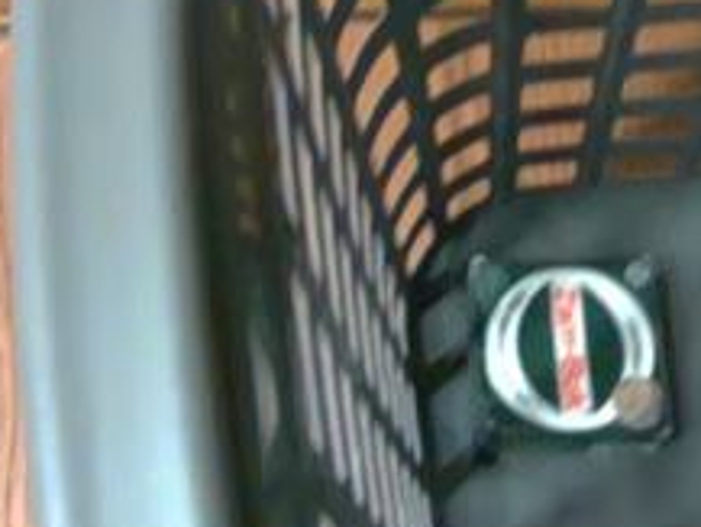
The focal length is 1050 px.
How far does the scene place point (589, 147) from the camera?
0.341 metres

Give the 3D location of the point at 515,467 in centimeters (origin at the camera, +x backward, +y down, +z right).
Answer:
(-33.8, 6.6, 5.3)

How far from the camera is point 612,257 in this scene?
0.358 metres

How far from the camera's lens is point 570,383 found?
32.6cm

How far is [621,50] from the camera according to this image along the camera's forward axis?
291 millimetres

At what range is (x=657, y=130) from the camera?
33.1cm

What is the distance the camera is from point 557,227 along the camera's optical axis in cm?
36.6

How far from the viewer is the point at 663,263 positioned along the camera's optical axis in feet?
1.174

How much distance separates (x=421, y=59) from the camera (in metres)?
0.278

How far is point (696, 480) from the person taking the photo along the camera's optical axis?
0.332 meters

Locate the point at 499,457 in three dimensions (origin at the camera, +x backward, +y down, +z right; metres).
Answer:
(-0.337, 0.062, 0.047)
